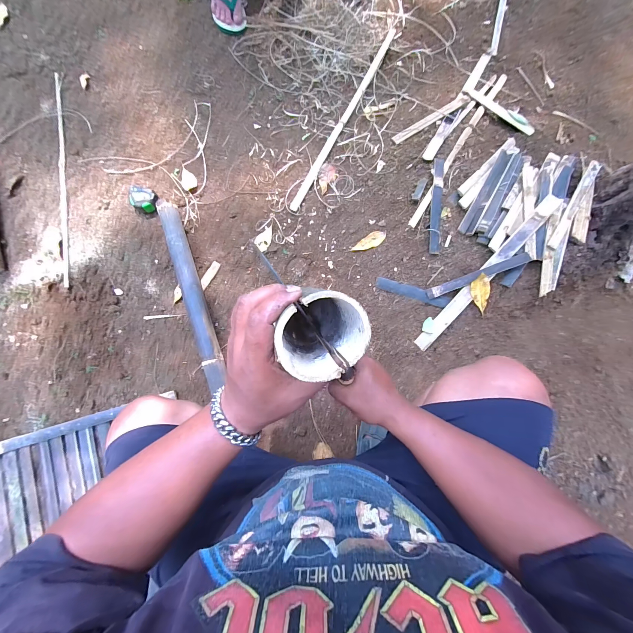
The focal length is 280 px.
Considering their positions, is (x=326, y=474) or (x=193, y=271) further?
(x=193, y=271)

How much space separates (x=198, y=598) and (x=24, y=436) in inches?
34.93

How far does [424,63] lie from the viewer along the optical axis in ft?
2.922

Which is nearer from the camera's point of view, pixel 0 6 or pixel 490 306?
pixel 490 306

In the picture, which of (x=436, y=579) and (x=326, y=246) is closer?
(x=436, y=579)

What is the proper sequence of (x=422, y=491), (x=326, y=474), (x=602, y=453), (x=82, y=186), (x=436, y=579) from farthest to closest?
(x=82, y=186)
(x=602, y=453)
(x=422, y=491)
(x=326, y=474)
(x=436, y=579)

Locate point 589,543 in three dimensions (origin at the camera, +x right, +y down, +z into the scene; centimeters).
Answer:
(23.1, 19.2, 24.0)

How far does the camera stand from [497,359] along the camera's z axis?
0.454m

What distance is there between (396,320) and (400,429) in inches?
17.76

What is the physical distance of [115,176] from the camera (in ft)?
2.816

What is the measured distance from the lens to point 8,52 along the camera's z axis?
2.932ft

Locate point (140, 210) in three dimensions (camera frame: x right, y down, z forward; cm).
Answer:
(-51.2, -31.0, 82.7)

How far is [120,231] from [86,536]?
0.828 m

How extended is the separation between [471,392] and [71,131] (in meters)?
1.274

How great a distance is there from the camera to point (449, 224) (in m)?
0.761

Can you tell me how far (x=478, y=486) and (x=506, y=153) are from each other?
2.754 ft

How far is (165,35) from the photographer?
92.4cm

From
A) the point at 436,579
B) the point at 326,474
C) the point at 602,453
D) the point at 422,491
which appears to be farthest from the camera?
the point at 602,453

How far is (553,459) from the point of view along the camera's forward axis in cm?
74.1

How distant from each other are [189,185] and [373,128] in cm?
57.5

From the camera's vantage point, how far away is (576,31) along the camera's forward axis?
36.60 inches

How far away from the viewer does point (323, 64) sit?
89.7cm

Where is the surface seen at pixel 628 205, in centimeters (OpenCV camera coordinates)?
(66.3, -23.6, 60.4)
